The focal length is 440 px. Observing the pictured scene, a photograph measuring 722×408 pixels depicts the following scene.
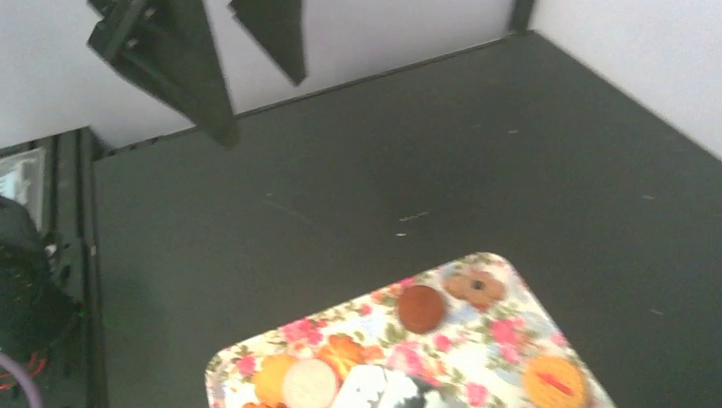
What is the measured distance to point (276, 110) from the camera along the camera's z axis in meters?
0.620

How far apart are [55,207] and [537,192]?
1.868ft

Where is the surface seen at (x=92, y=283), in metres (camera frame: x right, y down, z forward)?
(-0.275, 0.081, 0.438)

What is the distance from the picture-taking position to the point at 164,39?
8.47 inches

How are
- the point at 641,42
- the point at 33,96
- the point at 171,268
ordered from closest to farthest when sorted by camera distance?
1. the point at 171,268
2. the point at 33,96
3. the point at 641,42

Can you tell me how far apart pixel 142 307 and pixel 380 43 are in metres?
0.522

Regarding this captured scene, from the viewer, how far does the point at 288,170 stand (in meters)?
0.541

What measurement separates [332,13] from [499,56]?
273 mm

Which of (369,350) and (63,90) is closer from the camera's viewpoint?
(369,350)

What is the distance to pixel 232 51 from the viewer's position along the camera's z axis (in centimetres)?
60.4

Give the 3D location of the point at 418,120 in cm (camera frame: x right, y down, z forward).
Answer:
(7.8, -11.4, 59.6)

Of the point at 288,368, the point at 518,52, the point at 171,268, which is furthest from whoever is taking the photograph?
the point at 518,52

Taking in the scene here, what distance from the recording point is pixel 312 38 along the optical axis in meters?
0.651

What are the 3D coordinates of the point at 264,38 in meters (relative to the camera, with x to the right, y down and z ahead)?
(-0.066, -0.112, 0.294)

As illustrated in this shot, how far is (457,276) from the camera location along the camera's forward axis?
42.4 centimetres

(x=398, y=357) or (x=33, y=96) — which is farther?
(x=33, y=96)

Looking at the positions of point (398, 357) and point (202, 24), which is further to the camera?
point (398, 357)

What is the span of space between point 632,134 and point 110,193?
0.663 meters

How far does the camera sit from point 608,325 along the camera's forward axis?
397 millimetres

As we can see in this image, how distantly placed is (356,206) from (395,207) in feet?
0.143

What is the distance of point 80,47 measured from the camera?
21.11 inches

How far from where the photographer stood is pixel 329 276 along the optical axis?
17.31 inches

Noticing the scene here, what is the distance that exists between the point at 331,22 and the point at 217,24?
0.168 metres
